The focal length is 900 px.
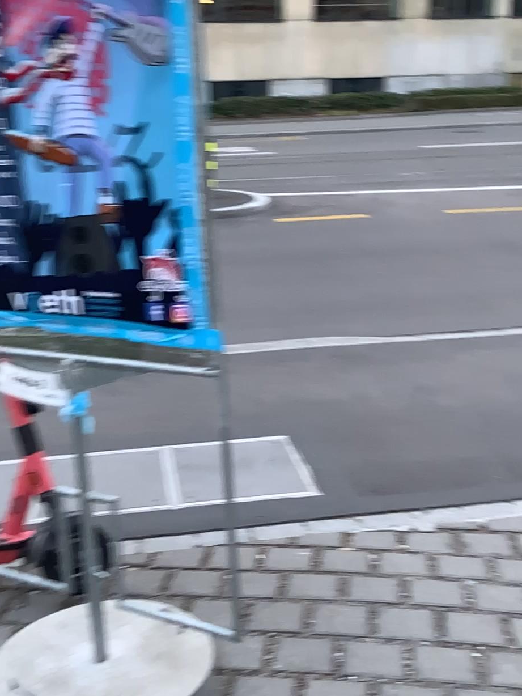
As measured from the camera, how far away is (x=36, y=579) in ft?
10.1

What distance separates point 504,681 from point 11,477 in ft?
7.59

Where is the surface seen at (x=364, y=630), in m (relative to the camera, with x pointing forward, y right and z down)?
(2.79, 0.31, 0.84)

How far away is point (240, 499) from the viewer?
3746 mm

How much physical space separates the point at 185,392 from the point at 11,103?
2.61 m

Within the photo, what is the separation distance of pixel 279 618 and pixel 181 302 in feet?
4.00

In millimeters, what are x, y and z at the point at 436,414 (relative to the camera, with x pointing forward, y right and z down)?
(4625, 880, 327)

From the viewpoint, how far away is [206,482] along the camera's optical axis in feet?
13.0

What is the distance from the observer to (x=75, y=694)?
2.43 metres

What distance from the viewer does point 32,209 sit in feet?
7.39

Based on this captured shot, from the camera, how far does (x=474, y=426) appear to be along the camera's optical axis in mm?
4446

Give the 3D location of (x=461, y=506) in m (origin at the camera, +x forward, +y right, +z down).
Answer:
(3.65, 0.79, 0.62)

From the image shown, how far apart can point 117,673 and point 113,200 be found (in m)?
1.29

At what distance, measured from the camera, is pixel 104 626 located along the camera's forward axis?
2.75 metres

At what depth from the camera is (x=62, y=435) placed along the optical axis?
4.45 metres

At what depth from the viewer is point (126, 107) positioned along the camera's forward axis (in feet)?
6.66
